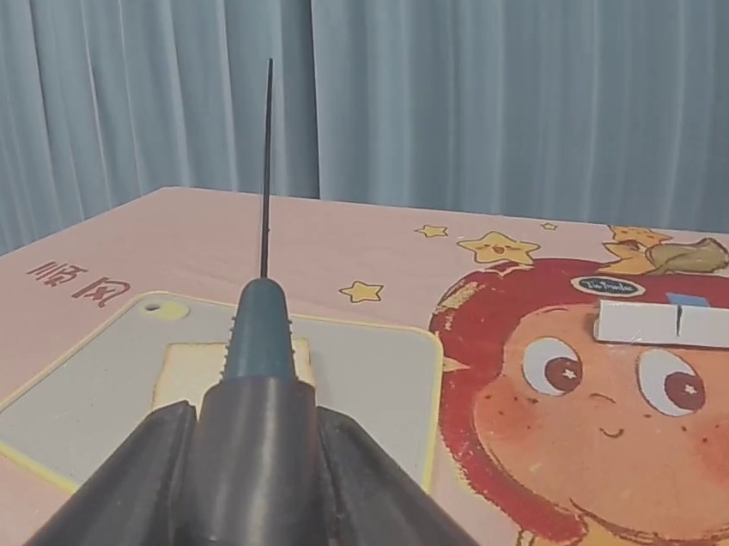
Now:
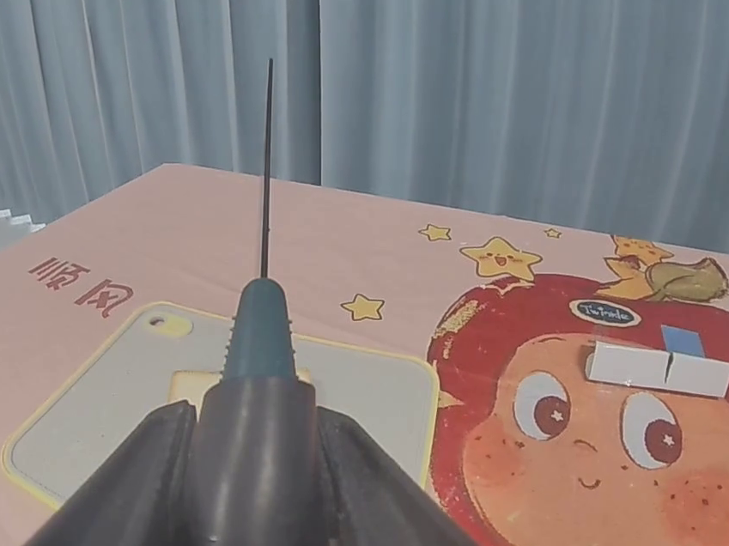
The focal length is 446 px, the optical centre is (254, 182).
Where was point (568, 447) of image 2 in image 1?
[585, 401]
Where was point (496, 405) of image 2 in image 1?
[504, 367]
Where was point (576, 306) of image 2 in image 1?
[578, 282]
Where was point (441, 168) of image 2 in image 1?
[439, 194]
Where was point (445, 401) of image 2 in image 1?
[450, 366]
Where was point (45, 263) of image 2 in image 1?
[43, 266]
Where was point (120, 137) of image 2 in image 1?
[121, 180]
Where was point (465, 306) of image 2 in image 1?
[465, 287]
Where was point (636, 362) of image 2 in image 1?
[644, 322]
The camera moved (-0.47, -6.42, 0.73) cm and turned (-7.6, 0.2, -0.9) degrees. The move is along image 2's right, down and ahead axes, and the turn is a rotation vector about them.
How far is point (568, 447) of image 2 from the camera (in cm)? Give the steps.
In image 1: (585, 401)
Lens distortion: too large to triangulate
Depth by eye: about 22.1 cm
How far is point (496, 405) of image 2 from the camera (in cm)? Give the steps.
In image 1: (504, 367)
Lens distortion: too large to triangulate
Depth by eye: about 26.2 cm
